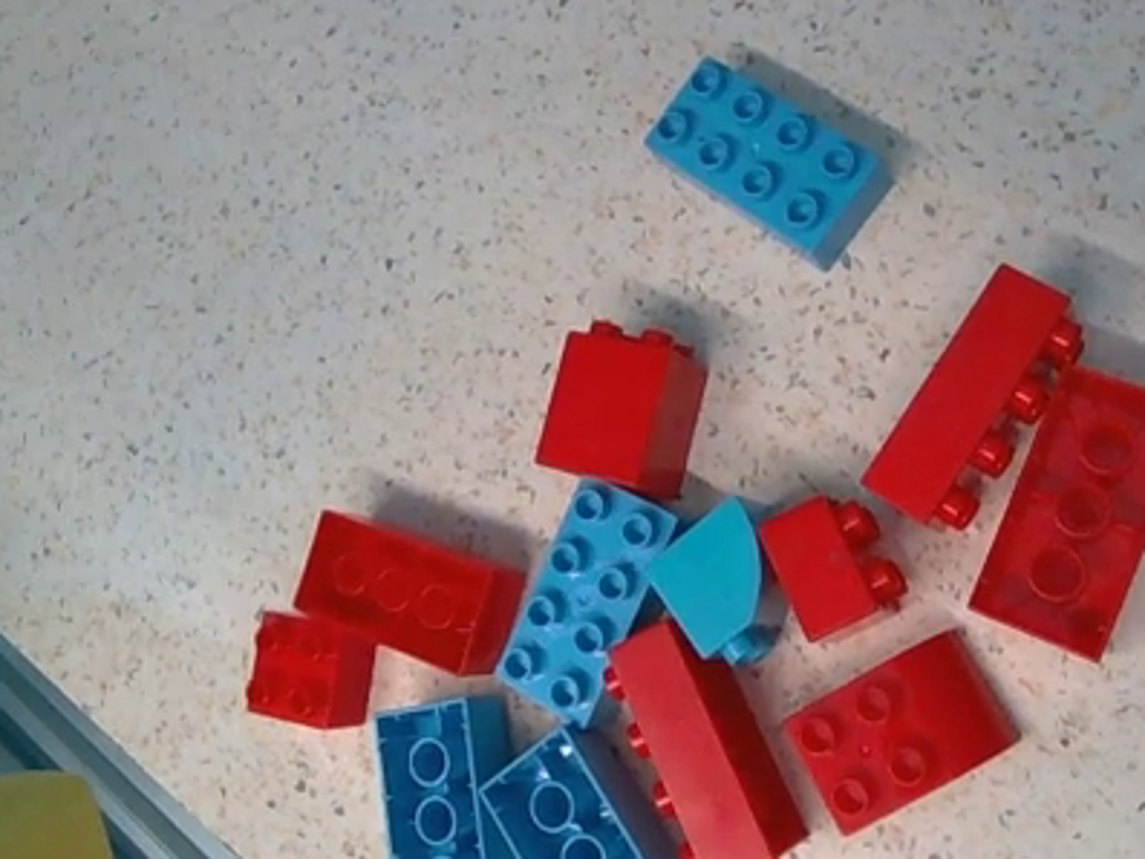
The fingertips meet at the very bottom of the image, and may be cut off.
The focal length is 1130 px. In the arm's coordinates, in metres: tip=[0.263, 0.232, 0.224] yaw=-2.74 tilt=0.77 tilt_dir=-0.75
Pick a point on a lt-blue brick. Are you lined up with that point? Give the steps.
Lt-blue brick: at (592, 846)
Spot straight below the gripper: (960, 725)
Error right in the picture ≈ -0.098 m
Error up in the picture ≈ -0.032 m
Picture right, in the arm's axes = (cos(yaw), sin(yaw)) = (cos(-2.74), sin(-2.74)) = (-0.920, -0.391)
Picture up, in the arm's axes = (-sin(yaw), cos(yaw)) = (0.391, -0.920)
Move = error right × picture right + error up × picture up = -0.098 × (-0.920, -0.391) + (-0.032) × (0.391, -0.920) = (0.078, 0.068) m
Goal = tip + move = (0.263, 0.232) + (0.078, 0.068) = (0.341, 0.300) m
Length of the move = √(0.078² + 0.068²) = 0.103 m
Lined up (within 0.02 m)? 0.103 ≥ 0.02, so no
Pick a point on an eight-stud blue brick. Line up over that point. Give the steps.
Eight-stud blue brick: at (734, 136)
Spot straight below the gripper: (960, 725)
Error right in the picture ≈ -0.049 m
Error up in the picture ≈ 0.160 m
Picture right, in the arm's axes = (cos(yaw), sin(yaw)) = (cos(-2.74), sin(-2.74)) = (-0.920, -0.391)
Picture up, in the arm's axes = (-sin(yaw), cos(yaw)) = (0.391, -0.920)
Move = error right × picture right + error up × picture up = -0.049 × (-0.920, -0.391) + 0.160 × (0.391, -0.920) = (0.108, -0.128) m
Goal = tip + move = (0.263, 0.232) + (0.108, -0.128) = (0.371, 0.104) m
Length of the move = √(0.108² + (-0.128)²) = 0.167 m
Already lined up (within 0.02 m)? 0.167 ≥ 0.02, so no
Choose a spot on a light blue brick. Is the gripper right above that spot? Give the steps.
Light blue brick: at (713, 586)
Spot straight below the gripper: (960, 725)
Error right in the picture ≈ -0.056 m
Error up in the picture ≈ 0.035 m
Picture right, in the arm's axes = (cos(yaw), sin(yaw)) = (cos(-2.74), sin(-2.74)) = (-0.920, -0.391)
Picture up, in the arm's axes = (-sin(yaw), cos(yaw)) = (0.391, -0.920)
Move = error right × picture right + error up × picture up = -0.056 × (-0.920, -0.391) + 0.035 × (0.391, -0.920) = (0.065, -0.010) m
Goal = tip + move = (0.263, 0.232) + (0.065, -0.010) = (0.328, 0.222) m
Length of the move = √(0.065² + (-0.010)²) = 0.066 m
Lined up (within 0.02 m)? 0.066 ≥ 0.02, so no
